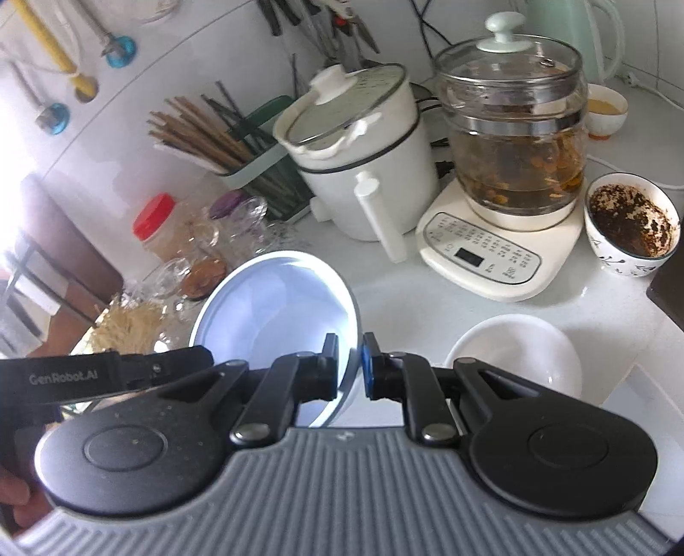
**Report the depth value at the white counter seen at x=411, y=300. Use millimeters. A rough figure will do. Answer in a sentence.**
In this image, the depth of the white counter seen at x=411, y=300 is roughly 357 millimetres.

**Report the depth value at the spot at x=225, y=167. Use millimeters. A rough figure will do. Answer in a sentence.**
In this image, the depth of the spot at x=225, y=167 is roughly 430 millimetres.

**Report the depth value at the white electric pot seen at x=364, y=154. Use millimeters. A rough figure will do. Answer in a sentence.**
In this image, the depth of the white electric pot seen at x=364, y=154 is roughly 317 millimetres.

